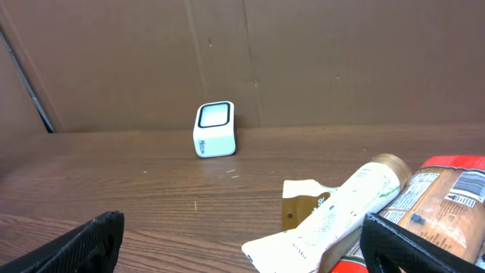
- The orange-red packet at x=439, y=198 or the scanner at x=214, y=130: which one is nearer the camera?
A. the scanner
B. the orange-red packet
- B.
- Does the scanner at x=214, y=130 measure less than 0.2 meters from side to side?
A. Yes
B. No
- A.
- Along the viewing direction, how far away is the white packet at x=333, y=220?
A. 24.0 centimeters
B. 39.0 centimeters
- A.
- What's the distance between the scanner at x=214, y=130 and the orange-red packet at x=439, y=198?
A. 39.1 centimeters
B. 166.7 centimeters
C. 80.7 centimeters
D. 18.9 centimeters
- A.
